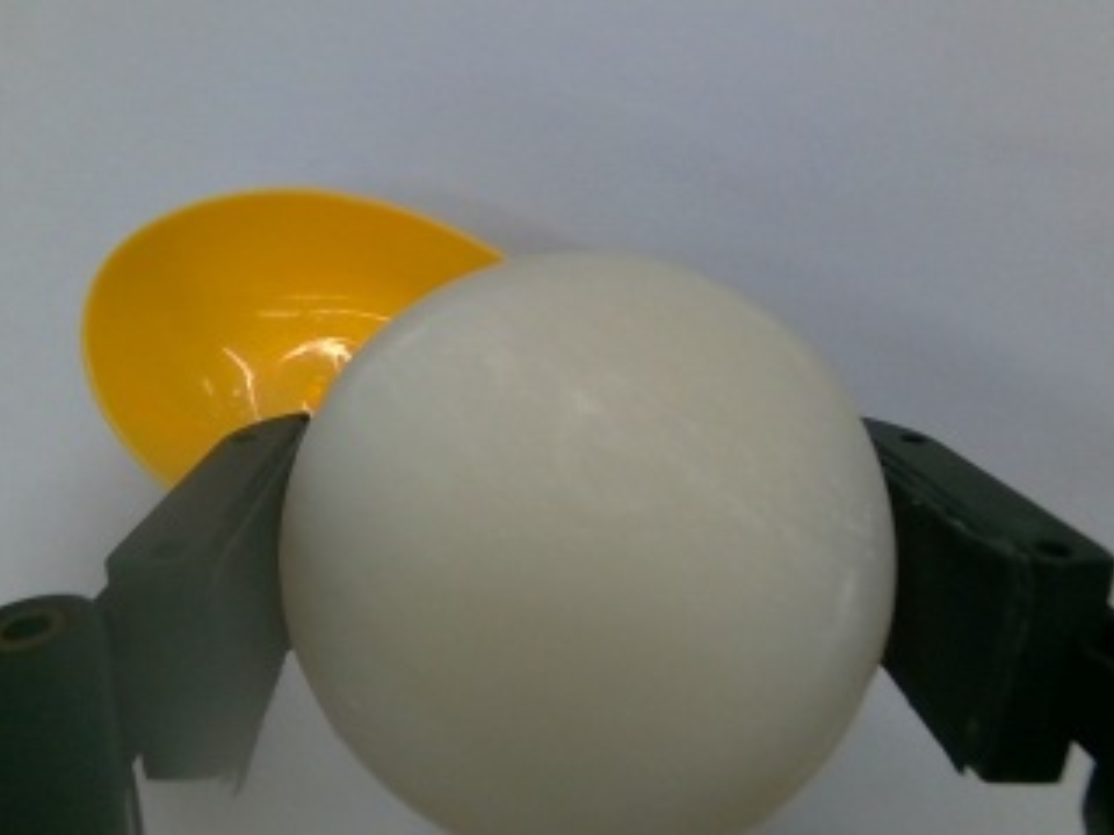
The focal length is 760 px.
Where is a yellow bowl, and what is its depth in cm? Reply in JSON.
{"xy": [241, 297], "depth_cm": 18.4}
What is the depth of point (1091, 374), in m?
0.188
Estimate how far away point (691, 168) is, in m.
0.222
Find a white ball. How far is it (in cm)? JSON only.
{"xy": [590, 551], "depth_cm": 6.4}
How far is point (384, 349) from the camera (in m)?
0.075
